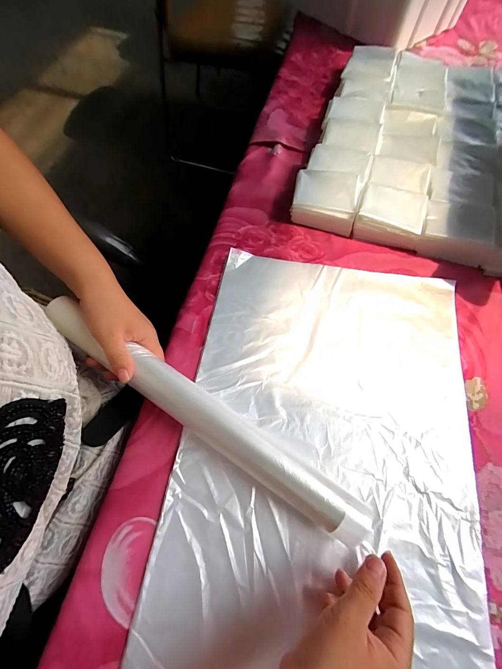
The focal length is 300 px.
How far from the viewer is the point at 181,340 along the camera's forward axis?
374 millimetres

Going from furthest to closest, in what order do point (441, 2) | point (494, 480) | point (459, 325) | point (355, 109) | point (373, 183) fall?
point (441, 2), point (355, 109), point (373, 183), point (459, 325), point (494, 480)

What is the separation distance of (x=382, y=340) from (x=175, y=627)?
0.349 metres

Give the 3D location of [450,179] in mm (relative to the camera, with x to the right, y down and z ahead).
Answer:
(281, -218, 424)

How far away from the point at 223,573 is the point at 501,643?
246mm

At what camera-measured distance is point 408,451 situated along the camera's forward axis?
0.318 metres

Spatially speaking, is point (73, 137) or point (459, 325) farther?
point (73, 137)

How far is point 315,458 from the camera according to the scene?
1.038 feet

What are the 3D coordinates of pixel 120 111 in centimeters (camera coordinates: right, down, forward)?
(-56.6, -96.7, 131.0)

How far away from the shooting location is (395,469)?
1.022ft

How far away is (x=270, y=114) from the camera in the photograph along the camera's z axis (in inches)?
21.45

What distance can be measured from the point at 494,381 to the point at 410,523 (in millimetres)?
192

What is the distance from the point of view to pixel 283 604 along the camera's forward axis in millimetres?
266

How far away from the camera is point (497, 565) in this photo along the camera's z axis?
0.281 metres

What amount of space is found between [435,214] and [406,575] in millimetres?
412

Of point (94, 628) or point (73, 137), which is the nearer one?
point (94, 628)

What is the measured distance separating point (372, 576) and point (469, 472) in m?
0.163

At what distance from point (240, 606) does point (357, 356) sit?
271mm

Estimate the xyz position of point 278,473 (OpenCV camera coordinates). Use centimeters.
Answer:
(2.6, 12.9, 27.9)

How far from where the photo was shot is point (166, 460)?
313mm

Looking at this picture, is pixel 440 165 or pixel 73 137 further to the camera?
pixel 73 137

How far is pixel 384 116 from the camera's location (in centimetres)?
47.1

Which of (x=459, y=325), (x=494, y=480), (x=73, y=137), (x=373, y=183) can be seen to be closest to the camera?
(x=494, y=480)
